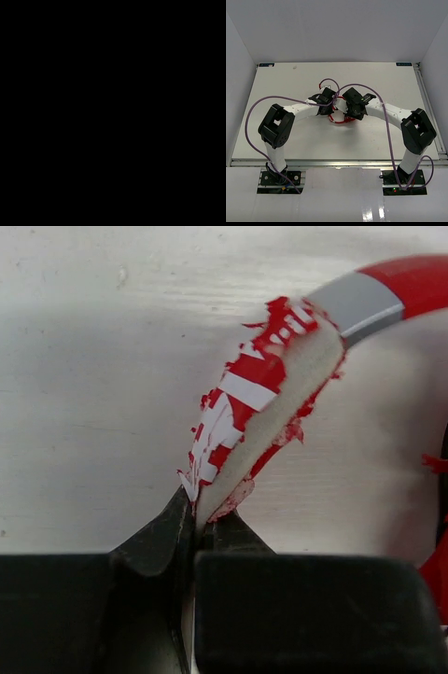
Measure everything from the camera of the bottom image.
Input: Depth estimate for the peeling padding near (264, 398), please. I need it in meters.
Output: 0.086
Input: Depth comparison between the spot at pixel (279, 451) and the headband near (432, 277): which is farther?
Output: spot at pixel (279, 451)
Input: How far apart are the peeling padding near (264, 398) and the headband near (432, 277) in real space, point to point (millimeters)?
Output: 49
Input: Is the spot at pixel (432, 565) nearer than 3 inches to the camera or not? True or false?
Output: false
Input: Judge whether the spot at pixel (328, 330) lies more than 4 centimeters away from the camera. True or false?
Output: true
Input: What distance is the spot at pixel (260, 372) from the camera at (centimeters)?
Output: 8.6
